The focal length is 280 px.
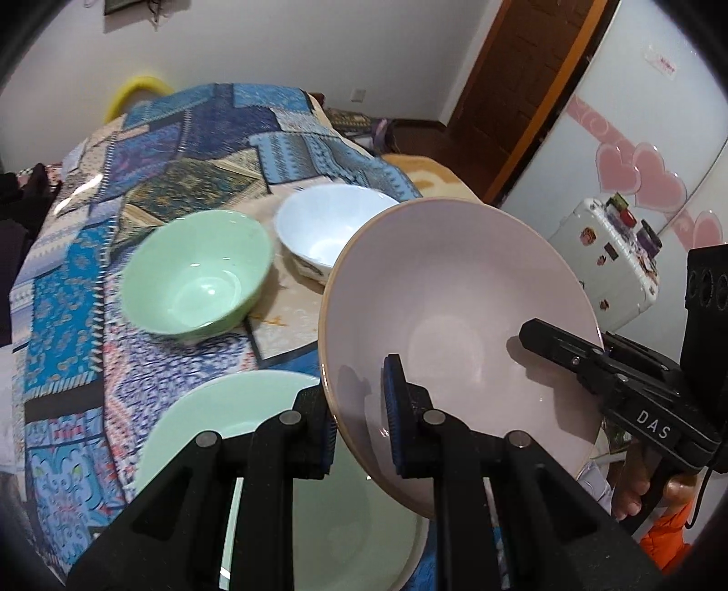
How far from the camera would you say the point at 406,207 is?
129 millimetres

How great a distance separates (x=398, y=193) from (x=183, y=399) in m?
0.34

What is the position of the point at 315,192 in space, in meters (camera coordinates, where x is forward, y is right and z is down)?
(0.306, -0.057, -0.117)

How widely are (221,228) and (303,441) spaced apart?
0.800 feet

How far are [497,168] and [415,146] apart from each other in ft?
2.00

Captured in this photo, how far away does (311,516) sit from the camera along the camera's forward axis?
0.480 feet

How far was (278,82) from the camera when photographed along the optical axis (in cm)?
113.5

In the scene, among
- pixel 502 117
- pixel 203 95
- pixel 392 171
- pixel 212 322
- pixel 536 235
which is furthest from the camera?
pixel 502 117

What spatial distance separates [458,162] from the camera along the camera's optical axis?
184.8 centimetres

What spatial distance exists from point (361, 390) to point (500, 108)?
6.965 feet

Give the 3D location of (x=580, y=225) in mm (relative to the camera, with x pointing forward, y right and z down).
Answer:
(608, 616, -195)

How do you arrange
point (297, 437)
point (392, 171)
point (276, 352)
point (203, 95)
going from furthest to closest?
point (203, 95)
point (392, 171)
point (276, 352)
point (297, 437)

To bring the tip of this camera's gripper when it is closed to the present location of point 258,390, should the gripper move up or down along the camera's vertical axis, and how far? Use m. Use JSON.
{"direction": "down", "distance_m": 0.033}

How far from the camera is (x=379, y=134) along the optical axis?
1.30 meters

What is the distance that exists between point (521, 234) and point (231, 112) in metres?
0.61

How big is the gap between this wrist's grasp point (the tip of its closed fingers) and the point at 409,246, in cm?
6.3

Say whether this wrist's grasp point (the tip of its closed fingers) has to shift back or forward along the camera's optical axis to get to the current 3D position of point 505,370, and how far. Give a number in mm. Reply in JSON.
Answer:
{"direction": "forward", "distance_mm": 21}

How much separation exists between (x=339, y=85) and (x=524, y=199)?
1.24 meters

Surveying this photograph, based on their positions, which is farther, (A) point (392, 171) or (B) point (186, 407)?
(A) point (392, 171)

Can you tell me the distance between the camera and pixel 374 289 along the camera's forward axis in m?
0.13

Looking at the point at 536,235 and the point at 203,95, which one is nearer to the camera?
the point at 536,235

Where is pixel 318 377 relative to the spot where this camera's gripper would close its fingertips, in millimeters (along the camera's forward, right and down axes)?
(79, -36, 30)

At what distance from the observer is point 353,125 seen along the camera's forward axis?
127.2 centimetres

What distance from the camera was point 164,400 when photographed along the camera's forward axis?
6.61 inches

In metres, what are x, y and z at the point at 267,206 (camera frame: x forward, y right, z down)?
(0.306, -0.116, -0.104)

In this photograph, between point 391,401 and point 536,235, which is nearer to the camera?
point 391,401

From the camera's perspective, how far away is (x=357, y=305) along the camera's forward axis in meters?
0.12
